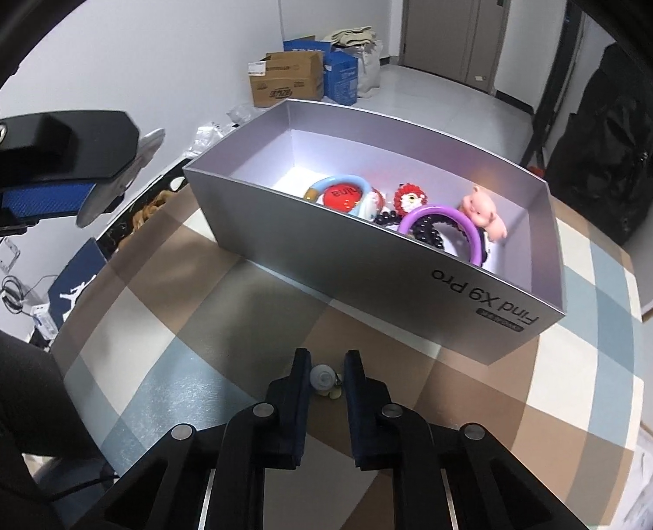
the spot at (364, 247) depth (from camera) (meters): 0.101
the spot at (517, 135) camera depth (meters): 1.185
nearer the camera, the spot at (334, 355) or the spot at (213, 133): spot at (334, 355)
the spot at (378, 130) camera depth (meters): 0.156
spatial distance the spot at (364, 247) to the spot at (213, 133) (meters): 0.983
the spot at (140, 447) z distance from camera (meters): 0.091
